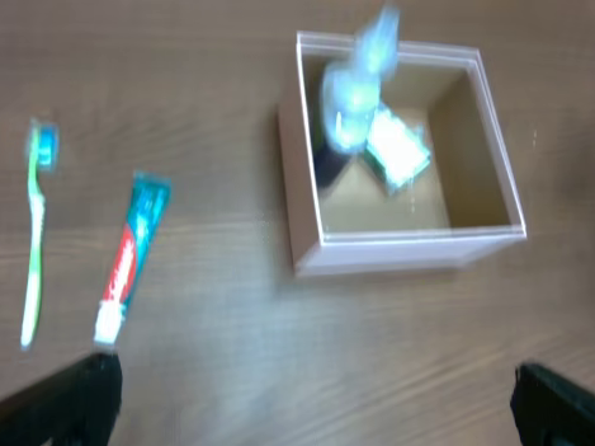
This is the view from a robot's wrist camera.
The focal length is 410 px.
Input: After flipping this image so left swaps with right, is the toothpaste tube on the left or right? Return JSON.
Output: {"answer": "right"}
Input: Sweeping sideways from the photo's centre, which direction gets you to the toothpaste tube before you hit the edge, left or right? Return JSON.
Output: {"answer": "left"}
